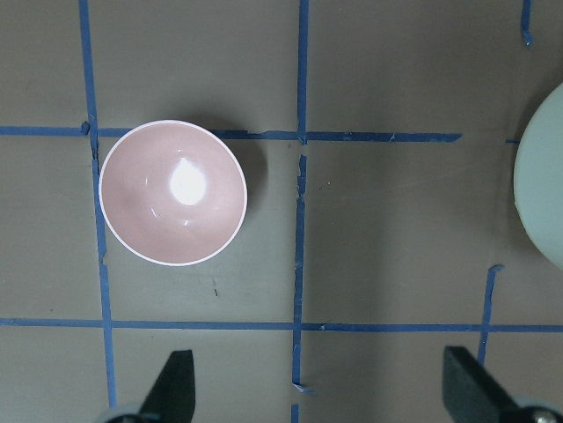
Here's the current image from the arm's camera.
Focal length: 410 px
Along its own axes, the gripper should go toward the pink bowl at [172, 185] by 14.2 cm left and 5.6 cm up.
Looking down the gripper's axis, the fingertips are behind the pink bowl by 32.2 cm.
